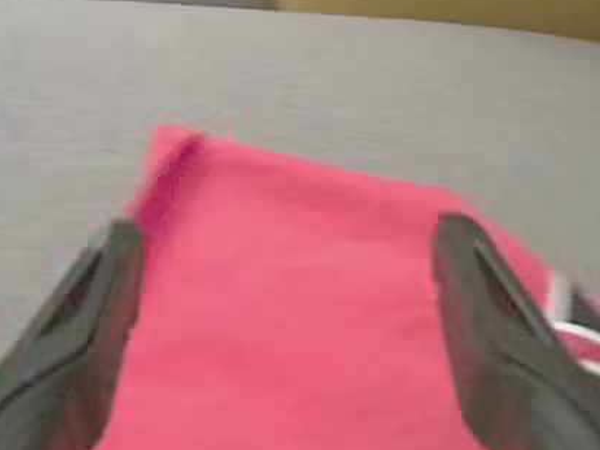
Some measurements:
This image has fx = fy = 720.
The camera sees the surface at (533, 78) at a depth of 42.6 cm.
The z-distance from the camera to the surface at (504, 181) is 34.9 cm.
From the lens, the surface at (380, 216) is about 22.7 cm away.
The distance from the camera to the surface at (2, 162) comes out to 29.4 cm.
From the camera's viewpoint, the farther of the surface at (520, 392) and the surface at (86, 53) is the surface at (86, 53).
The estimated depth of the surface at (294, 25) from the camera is 40.7 cm.
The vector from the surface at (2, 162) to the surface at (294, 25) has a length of 18.7 cm.
